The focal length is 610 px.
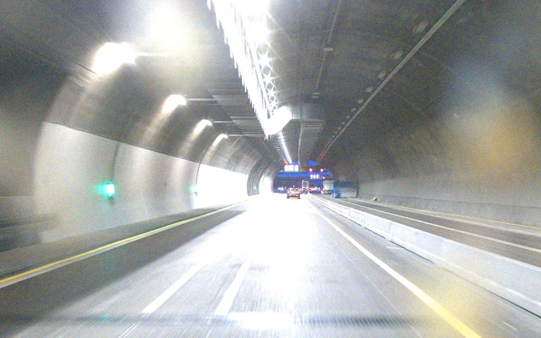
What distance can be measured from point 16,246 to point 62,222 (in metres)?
2.76

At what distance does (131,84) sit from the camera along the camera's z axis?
19.9 metres

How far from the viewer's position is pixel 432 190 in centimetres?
4335

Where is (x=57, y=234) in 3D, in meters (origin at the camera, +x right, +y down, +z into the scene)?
(-5.71, 1.68, 16.56)

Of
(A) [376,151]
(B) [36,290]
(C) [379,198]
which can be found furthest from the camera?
(C) [379,198]

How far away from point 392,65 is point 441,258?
20391 millimetres

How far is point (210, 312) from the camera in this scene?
7542 millimetres

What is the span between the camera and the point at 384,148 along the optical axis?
57.0 metres

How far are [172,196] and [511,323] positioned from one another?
27.9 metres

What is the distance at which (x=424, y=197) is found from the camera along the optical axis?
4570 cm

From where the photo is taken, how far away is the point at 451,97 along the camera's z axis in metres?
29.8

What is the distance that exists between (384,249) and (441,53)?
12885mm

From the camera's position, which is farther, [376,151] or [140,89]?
[376,151]

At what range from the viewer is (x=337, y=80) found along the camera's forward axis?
38.5 meters

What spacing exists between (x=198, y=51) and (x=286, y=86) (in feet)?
75.0

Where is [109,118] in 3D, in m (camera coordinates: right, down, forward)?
(-5.28, -1.56, 20.19)

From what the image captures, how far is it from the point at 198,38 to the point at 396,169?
1742 inches

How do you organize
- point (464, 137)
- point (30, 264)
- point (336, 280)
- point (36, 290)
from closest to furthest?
1. point (36, 290)
2. point (336, 280)
3. point (30, 264)
4. point (464, 137)

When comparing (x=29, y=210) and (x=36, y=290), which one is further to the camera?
(x=29, y=210)

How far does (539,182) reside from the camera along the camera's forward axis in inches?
972

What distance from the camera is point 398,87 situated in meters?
34.8

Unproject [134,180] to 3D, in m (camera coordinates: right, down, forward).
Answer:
(-5.68, 0.45, 25.57)
